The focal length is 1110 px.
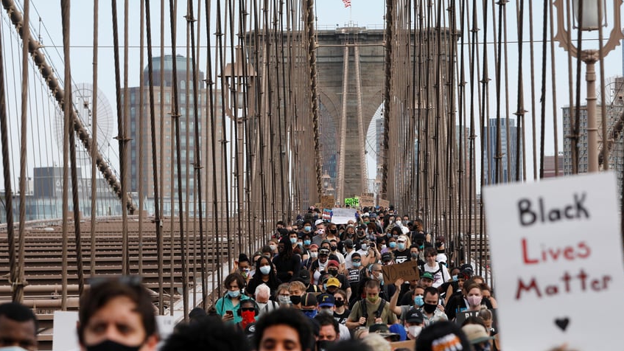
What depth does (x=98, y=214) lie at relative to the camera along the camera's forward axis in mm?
45772

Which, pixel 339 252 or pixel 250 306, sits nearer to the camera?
pixel 250 306

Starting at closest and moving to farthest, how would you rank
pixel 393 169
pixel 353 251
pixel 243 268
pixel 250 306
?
1. pixel 250 306
2. pixel 243 268
3. pixel 353 251
4. pixel 393 169

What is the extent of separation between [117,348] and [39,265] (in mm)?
14213

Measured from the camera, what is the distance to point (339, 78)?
71593 millimetres

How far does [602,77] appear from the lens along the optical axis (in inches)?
263

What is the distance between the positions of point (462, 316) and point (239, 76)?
57.1 feet

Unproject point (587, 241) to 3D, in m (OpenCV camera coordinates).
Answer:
(0.75, 0.18, 3.03)

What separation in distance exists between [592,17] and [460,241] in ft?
42.9

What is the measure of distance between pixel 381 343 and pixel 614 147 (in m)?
28.7

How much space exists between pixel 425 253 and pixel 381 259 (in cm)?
122

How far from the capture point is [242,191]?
898 inches

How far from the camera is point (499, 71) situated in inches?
568

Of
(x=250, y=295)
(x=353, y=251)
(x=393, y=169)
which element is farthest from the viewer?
(x=393, y=169)

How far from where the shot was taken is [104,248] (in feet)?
63.6

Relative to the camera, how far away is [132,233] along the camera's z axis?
26.1 m

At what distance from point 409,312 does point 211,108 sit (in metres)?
8.32

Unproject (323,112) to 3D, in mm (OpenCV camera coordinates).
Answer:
(792, -4219, 74773)

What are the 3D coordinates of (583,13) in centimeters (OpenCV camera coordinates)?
(183, -109, 746)

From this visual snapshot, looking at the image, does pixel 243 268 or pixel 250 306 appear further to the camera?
pixel 243 268

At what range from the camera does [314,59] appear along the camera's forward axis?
164 ft

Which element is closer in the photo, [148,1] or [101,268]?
[148,1]

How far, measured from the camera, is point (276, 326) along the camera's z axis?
3.97m
